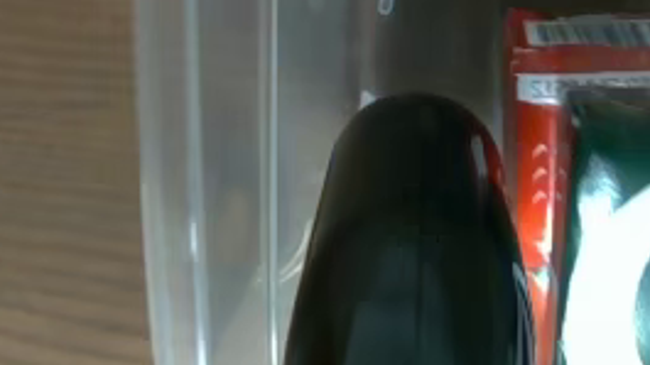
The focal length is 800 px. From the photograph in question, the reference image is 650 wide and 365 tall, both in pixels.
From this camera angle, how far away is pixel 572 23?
0.161 m

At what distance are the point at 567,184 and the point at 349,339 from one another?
57 millimetres

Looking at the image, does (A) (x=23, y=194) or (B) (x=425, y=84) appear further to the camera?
(A) (x=23, y=194)

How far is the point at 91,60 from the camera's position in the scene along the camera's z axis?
0.204 metres

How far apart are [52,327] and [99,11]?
9.4cm

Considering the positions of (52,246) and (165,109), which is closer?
(165,109)

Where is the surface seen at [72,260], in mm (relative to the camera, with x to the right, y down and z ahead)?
(-70, 22, 226)

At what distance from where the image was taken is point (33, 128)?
21.4 centimetres

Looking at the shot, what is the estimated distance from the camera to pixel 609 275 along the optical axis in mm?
127

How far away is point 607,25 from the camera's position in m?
0.157

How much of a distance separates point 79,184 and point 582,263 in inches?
5.51

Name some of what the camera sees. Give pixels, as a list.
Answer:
- dark bottle (413, 285)

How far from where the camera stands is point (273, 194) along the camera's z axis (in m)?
0.209

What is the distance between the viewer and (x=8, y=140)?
0.709ft

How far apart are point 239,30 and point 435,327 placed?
125 millimetres

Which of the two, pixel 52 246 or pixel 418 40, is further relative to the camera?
pixel 52 246

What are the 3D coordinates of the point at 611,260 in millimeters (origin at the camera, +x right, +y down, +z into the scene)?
(47, 13, 126)

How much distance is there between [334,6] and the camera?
18.9cm
